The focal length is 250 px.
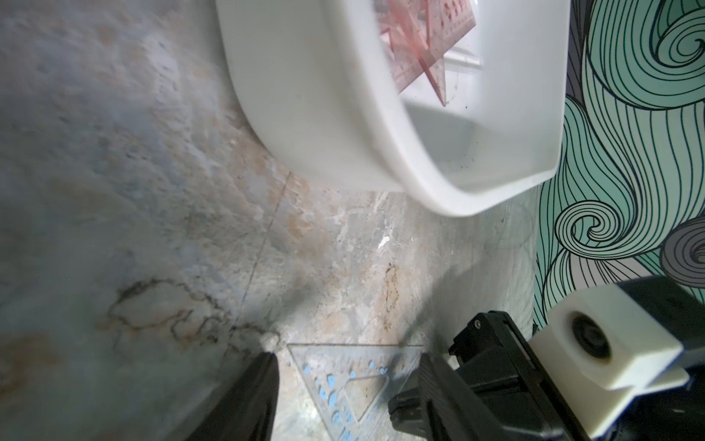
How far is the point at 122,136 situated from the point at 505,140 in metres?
0.245

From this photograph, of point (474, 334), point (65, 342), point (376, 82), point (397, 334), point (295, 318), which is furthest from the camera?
point (474, 334)

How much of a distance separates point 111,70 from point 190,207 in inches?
1.45

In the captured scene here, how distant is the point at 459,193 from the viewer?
0.186 feet

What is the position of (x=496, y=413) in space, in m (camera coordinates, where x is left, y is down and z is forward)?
(-0.086, 0.102, 0.142)

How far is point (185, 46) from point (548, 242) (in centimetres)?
71.1

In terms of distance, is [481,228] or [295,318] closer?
[295,318]

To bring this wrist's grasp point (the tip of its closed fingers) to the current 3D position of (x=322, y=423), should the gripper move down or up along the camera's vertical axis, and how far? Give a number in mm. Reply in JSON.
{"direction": "down", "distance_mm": 41}

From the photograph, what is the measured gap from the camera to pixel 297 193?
0.104 m

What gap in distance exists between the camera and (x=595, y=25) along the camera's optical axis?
1.544ft

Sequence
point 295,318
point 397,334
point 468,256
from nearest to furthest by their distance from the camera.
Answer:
1. point 295,318
2. point 397,334
3. point 468,256

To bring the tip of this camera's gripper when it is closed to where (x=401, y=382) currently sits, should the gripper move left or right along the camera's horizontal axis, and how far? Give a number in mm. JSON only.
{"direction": "right", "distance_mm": 37}

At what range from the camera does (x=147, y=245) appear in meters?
0.070

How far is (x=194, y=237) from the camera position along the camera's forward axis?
0.078 metres

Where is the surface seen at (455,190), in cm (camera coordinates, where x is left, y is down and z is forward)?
(-2.4, -0.7, 5.5)

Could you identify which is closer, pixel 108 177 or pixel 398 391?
pixel 108 177

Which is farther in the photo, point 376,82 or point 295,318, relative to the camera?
point 295,318

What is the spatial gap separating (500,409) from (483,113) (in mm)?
211

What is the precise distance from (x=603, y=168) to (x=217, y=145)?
0.690m

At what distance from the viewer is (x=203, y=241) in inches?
3.16

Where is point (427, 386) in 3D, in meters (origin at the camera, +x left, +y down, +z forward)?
(-0.028, 0.053, 0.087)

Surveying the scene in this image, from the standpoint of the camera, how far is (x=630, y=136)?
461 mm

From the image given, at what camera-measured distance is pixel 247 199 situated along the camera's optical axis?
90 mm

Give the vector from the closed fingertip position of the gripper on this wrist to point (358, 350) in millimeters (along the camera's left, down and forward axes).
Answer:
(-6, 15, 42)

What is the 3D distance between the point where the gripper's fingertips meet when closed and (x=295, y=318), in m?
0.028

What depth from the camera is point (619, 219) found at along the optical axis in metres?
0.484

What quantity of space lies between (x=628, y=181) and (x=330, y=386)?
661mm
